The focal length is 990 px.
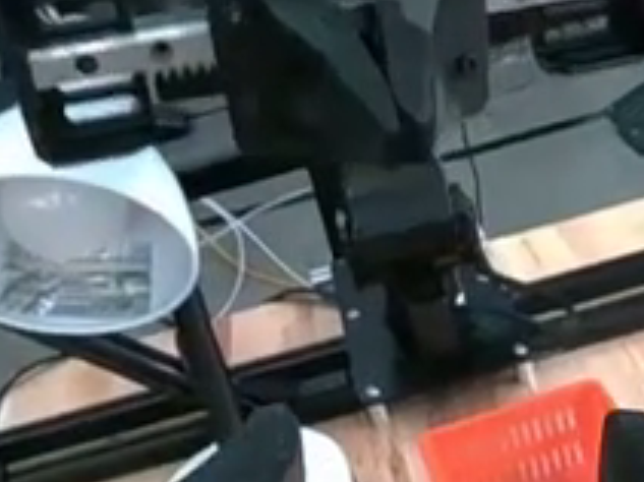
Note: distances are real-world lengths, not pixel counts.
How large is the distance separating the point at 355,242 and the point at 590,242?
10.69 inches

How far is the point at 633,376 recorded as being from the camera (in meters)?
0.66

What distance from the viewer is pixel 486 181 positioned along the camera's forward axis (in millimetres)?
2866

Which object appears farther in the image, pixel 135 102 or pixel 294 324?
pixel 294 324

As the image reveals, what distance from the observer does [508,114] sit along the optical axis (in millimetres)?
3264

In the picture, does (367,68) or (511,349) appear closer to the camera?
(367,68)

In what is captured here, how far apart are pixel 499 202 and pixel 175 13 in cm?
251.5

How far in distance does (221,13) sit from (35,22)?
5.2cm

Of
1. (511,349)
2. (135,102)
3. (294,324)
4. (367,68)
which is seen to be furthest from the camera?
(294,324)

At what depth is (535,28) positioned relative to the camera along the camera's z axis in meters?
0.29

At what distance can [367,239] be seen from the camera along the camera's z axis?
2.083 ft

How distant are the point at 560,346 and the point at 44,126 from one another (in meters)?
0.50

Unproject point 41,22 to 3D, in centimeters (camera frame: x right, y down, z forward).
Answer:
(-7.4, -5.8, 26.9)

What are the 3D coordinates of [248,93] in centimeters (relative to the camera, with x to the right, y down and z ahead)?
(-1.9, -3.9, 26.4)

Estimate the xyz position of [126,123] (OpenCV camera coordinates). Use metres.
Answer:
(-0.055, -0.033, 0.287)

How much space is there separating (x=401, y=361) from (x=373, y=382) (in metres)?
0.03

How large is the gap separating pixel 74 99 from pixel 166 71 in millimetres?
27

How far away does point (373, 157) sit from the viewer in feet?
0.71

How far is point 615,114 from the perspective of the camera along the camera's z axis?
3031 mm

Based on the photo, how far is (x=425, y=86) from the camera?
21.7cm

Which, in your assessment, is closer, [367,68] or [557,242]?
[367,68]

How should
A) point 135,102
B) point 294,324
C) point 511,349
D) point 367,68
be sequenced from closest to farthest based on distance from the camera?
point 367,68, point 135,102, point 511,349, point 294,324

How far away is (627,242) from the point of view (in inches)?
31.66
